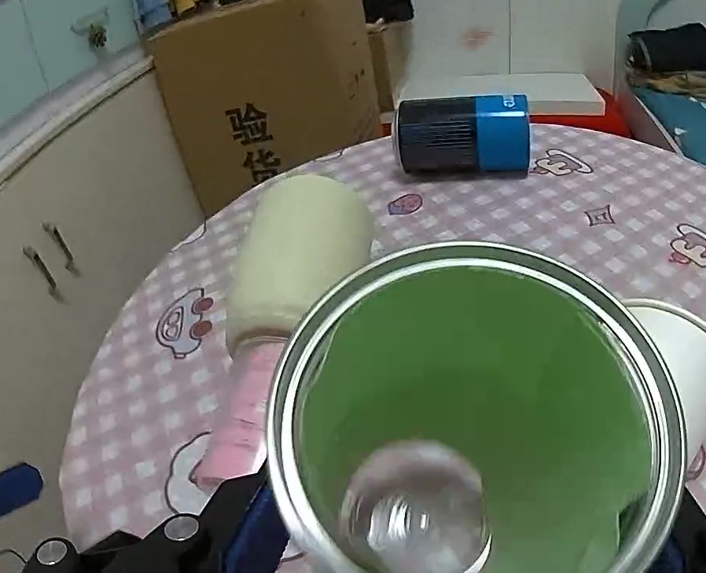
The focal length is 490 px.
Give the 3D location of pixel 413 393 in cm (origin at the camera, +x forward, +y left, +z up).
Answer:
(10.4, -1.3, -2.3)

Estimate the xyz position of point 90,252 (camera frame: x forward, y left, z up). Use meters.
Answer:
(0.885, 0.539, 0.072)

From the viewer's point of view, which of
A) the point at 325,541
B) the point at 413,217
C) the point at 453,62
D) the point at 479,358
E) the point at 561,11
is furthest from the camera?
the point at 453,62

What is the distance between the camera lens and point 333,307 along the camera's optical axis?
0.298 ft

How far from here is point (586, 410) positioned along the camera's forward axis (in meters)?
0.085

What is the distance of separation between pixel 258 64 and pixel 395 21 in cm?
60.8

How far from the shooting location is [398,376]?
0.331ft

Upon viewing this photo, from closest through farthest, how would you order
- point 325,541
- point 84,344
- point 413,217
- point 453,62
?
point 325,541 < point 413,217 < point 84,344 < point 453,62

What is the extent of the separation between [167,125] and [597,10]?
4.481 feet

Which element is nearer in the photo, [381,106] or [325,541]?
[325,541]

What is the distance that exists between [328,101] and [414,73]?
73.1 centimetres

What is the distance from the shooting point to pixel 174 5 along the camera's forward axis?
1.041 meters

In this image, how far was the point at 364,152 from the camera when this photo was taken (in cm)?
47.8

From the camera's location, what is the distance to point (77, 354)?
83.6 centimetres

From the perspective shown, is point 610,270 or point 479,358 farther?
point 610,270

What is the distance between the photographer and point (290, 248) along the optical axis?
0.816 feet

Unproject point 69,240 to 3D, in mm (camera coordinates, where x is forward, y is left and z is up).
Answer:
(829, 559, 94)

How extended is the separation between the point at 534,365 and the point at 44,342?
35.56 inches

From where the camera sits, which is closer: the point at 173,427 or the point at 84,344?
the point at 173,427

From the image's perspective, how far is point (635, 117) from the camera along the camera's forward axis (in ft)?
4.074

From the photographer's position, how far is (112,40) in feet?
3.229

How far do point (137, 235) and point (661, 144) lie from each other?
1.308 meters

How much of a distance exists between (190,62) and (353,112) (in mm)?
403
